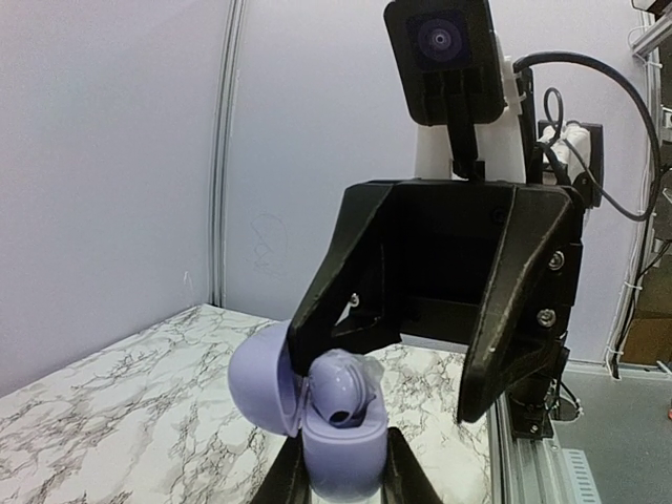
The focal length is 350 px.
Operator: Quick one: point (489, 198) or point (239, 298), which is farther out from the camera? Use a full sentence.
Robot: Checking point (239, 298) against point (489, 198), the farther from the camera turns out to be point (239, 298).
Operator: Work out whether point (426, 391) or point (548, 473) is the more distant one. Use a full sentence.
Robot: Of point (426, 391) and point (548, 473), the one sitting further away is point (426, 391).
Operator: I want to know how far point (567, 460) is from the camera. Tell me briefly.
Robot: The distance from the camera to point (567, 460) is 0.373 metres.
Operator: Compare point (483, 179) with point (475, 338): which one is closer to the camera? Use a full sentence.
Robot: When point (483, 179) and point (475, 338) are compared by distance to the camera, the closer is point (475, 338).
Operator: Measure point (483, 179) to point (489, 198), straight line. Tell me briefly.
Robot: The Euclidean distance from point (483, 179) to point (489, 198) measures 0.023 metres.
